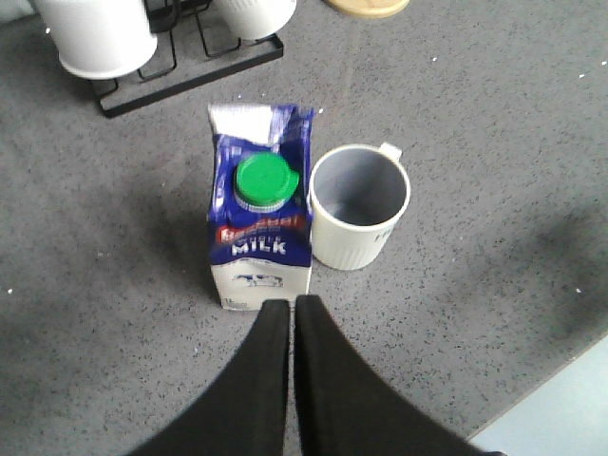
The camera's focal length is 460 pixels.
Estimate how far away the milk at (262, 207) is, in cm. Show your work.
Actual size ~ 5.7 cm
Edge pixels: (211, 207), (310, 207)
Size in the image = 310 - 211 = 99 px
Depth = focal length * actual size / size in the image = 460 * 5.7 / 99 = 26.5 cm
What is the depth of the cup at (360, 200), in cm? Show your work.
Actual size ~ 11.6 cm
Edge pixels: (360, 144), (360, 268)
Size in the image = 268 - 144 = 124 px
Depth = focal length * actual size / size in the image = 460 * 11.6 / 124 = 43.0 cm
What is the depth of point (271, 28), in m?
0.511
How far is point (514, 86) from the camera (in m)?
0.561
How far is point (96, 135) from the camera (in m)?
0.513
